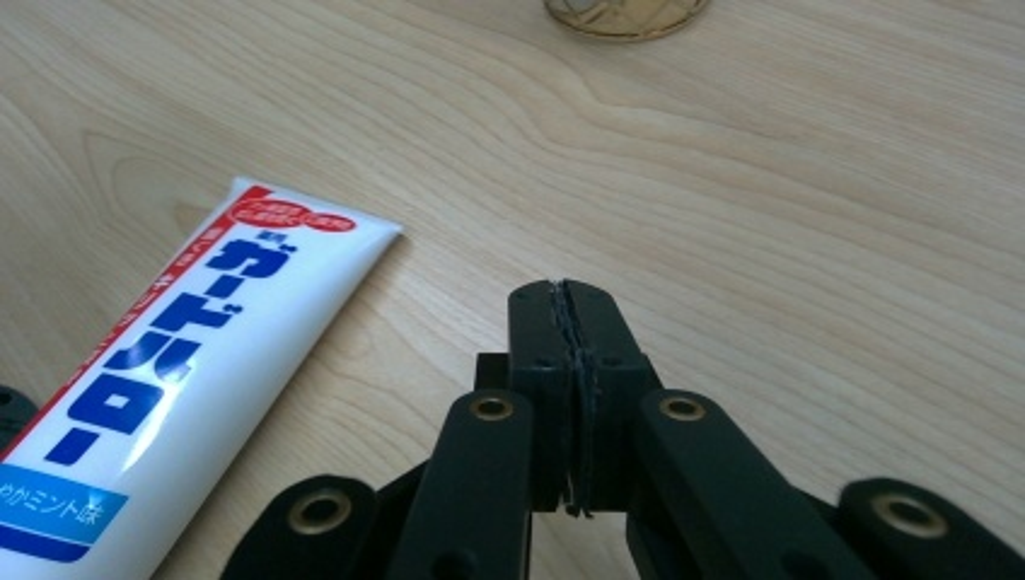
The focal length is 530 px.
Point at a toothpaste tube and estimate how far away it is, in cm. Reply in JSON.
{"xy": [119, 457], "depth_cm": 11.3}
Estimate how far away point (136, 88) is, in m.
0.228
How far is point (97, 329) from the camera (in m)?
0.168
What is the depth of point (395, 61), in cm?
21.4
